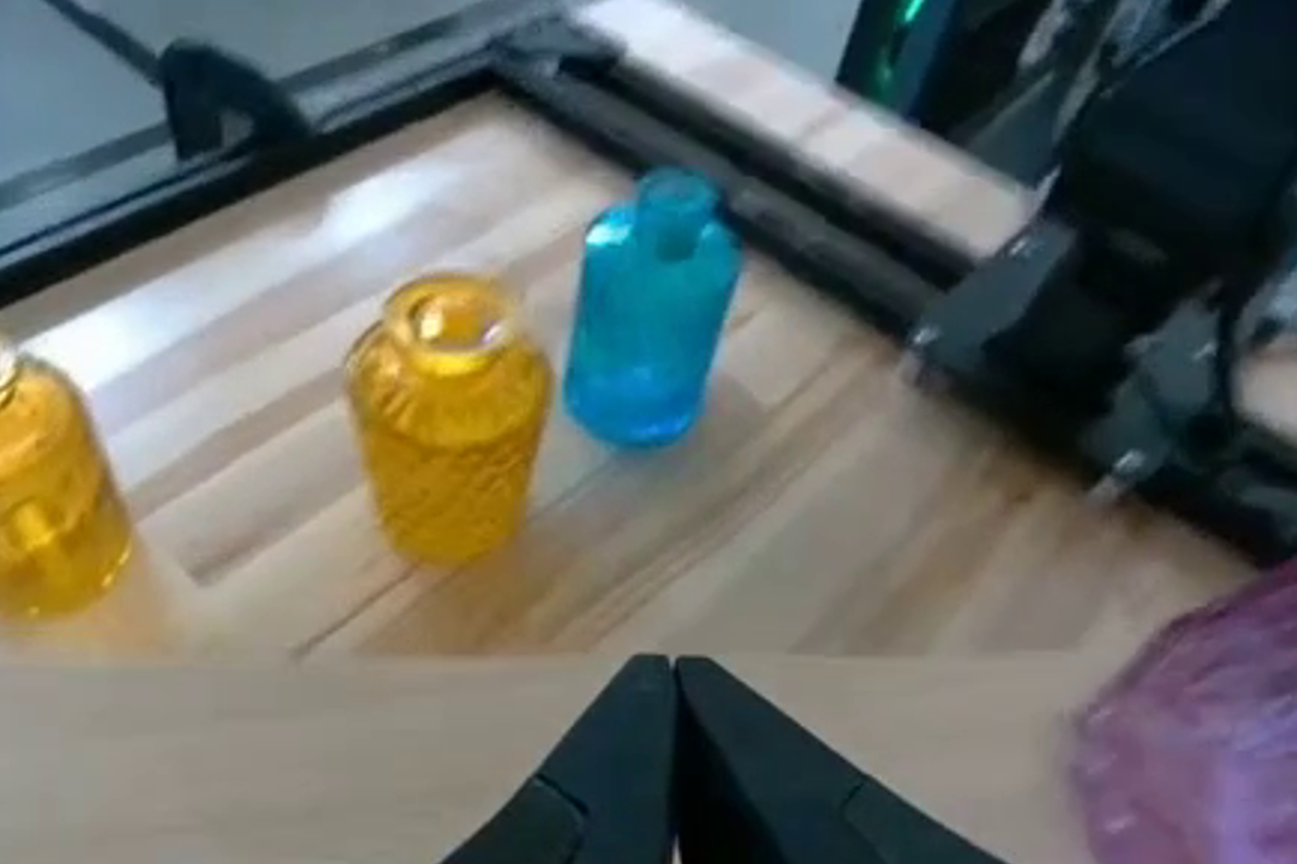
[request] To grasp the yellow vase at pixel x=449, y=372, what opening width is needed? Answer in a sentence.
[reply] The breadth of the yellow vase at pixel x=449, y=372 is about 2.7 inches.
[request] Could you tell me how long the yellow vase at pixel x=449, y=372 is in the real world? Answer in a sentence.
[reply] The actual length of the yellow vase at pixel x=449, y=372 is close to 4.1 inches.
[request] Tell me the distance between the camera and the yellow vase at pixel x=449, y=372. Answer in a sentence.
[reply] The photo places the yellow vase at pixel x=449, y=372 at a depth of 12.4 inches.
